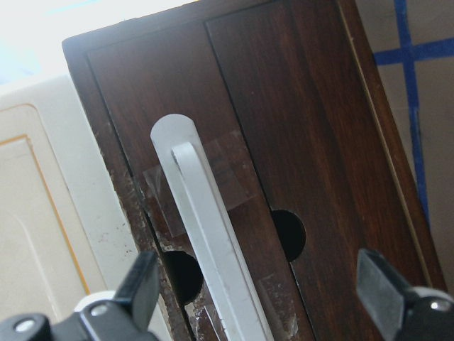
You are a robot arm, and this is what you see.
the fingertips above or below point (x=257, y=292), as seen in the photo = above
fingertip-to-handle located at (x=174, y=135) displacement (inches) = left by 2.0, up by 1.9, forward by 2.6
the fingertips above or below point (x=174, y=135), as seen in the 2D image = below
